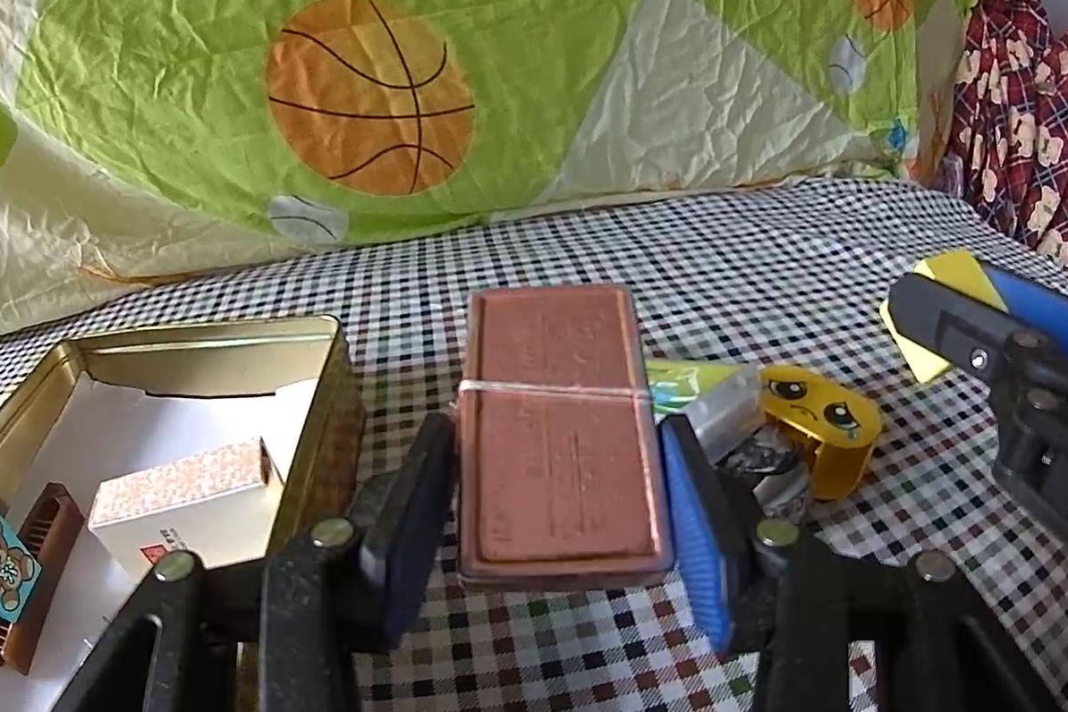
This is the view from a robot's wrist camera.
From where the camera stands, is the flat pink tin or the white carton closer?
The flat pink tin.
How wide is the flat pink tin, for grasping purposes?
Around 0.042 meters.
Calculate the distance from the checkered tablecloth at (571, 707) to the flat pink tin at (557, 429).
Around 0.097 meters.
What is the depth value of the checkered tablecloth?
Around 0.129 meters.
